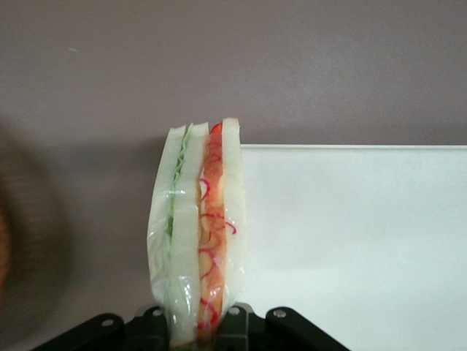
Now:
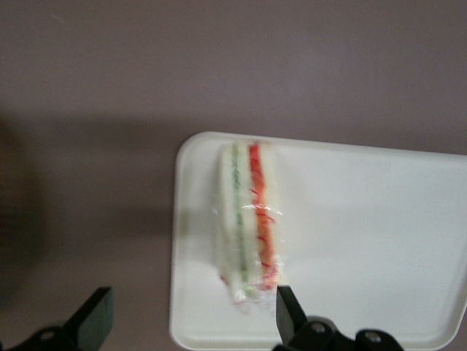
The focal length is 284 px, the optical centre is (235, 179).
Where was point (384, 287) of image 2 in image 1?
[428, 291]
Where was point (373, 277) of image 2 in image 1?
[414, 281]
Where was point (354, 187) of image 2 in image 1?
[384, 187]
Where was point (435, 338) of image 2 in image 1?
out of view
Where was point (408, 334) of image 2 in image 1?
[463, 344]
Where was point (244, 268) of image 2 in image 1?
moved
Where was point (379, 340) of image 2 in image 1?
on the gripper
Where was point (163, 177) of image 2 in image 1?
hidden
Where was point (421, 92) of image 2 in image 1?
[448, 82]
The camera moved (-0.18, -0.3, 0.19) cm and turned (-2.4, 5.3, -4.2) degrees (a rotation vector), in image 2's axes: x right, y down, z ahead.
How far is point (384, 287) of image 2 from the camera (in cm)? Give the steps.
Match in image 1: (428, 291)
Lens distortion: small
With the camera's turn undone = (428, 291) rotated by (2.4, -5.3, 4.2) degrees = (382, 284)
Shift in y = 284 - 287 = -3 px, too small to triangulate
Depth ≈ 35.8 cm
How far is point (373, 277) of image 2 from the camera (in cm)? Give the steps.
Match in image 1: (414, 281)
Lens distortion: small
With the camera's turn undone = (414, 281) rotated by (2.4, -5.3, 4.2) degrees = (370, 274)
Shift in x = 370 - 373 = -3 px, too small to triangulate
Depth ≈ 35.2 cm
